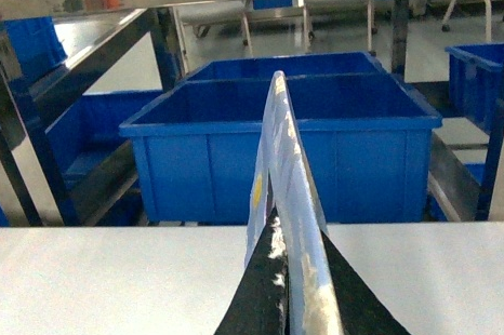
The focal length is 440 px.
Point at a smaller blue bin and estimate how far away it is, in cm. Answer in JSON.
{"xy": [341, 62], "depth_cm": 120.0}
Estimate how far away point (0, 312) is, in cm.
53.3
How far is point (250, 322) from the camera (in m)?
0.065
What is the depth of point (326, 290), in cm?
7.1
